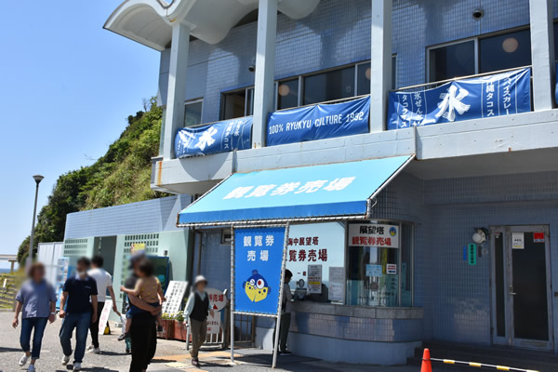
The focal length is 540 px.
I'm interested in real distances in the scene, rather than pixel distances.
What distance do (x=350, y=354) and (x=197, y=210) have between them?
415 centimetres

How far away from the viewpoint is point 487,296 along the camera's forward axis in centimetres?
1051

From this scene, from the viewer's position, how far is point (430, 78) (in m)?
11.3

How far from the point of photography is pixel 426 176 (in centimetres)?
1114

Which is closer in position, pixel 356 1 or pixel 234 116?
pixel 356 1

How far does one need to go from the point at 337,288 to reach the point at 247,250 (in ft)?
6.88

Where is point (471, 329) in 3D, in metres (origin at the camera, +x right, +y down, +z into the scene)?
(3.79, 2.84, 10.61)

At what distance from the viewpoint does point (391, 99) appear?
1050 centimetres

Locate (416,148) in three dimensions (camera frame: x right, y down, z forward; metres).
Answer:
(2.52, -0.69, 9.88)

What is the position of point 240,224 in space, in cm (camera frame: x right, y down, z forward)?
(-75, 75, 1038)

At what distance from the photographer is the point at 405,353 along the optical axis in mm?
10242

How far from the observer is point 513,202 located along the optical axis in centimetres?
1045

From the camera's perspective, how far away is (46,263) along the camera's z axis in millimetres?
4594

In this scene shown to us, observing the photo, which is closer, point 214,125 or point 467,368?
point 467,368

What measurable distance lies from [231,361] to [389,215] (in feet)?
13.4

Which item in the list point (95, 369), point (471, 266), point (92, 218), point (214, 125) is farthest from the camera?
point (92, 218)

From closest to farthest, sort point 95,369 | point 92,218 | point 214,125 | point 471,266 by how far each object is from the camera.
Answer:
point 95,369 → point 471,266 → point 214,125 → point 92,218

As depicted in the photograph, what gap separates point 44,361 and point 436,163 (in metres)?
7.82

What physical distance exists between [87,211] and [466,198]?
13831mm

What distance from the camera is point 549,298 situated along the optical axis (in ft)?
32.5

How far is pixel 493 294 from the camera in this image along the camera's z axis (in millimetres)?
10469

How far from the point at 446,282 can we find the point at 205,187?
6.34m
